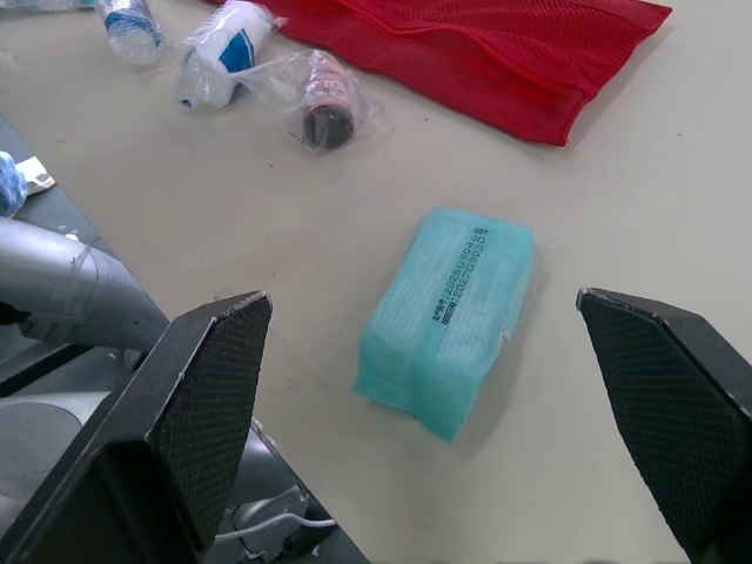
The true width of the tissue pack is 4.6 cm.
The tissue pack is at a depth of 15.9 cm.
